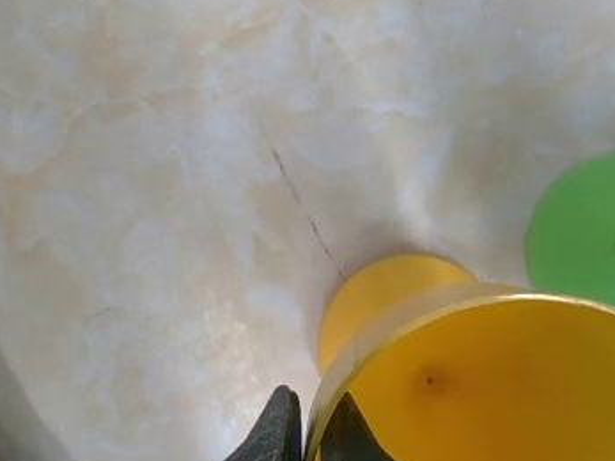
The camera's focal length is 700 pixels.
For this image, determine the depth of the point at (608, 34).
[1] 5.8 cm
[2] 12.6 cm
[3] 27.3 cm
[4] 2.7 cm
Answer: [3] 27.3 cm
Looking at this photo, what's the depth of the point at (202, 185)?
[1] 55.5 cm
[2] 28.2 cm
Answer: [2] 28.2 cm
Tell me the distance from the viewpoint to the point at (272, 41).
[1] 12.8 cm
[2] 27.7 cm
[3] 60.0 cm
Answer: [2] 27.7 cm
